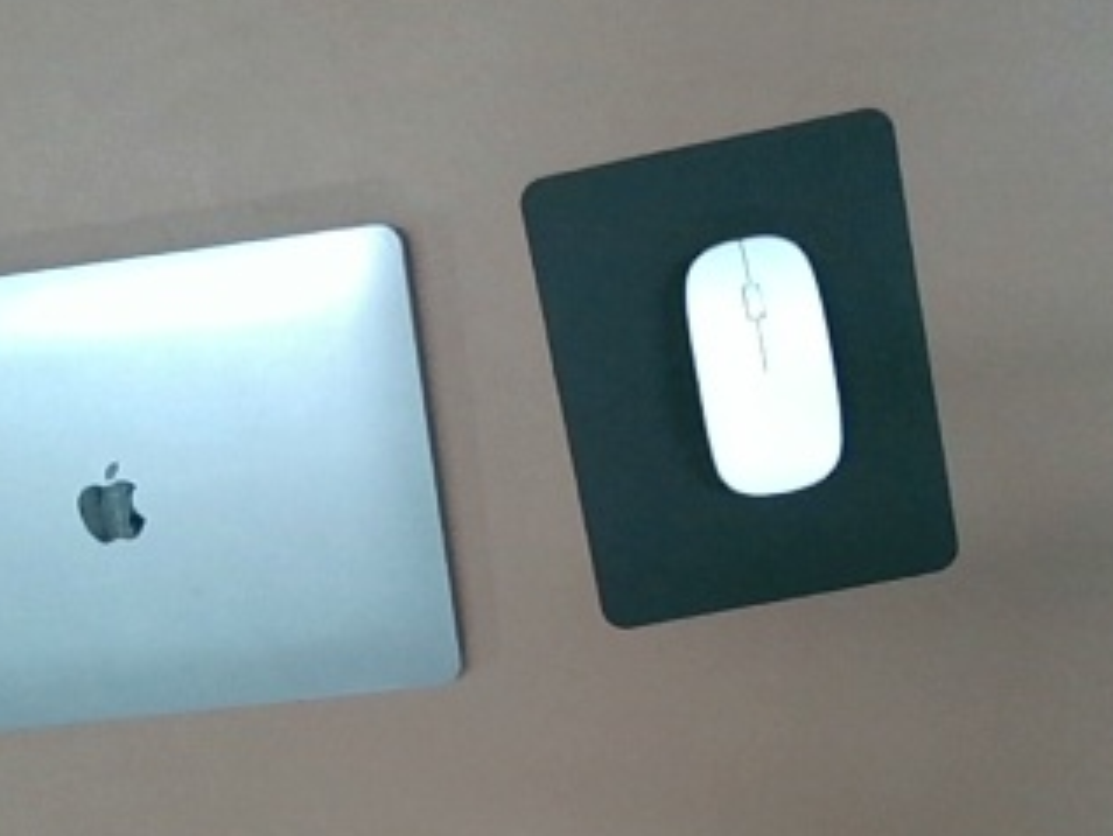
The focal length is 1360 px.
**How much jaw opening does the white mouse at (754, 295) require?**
About 5.7cm.

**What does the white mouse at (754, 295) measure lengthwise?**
Somewhere around 11.2cm.

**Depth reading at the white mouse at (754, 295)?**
57.7cm or so.

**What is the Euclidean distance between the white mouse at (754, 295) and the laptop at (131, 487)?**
They're about 29.4cm apart.

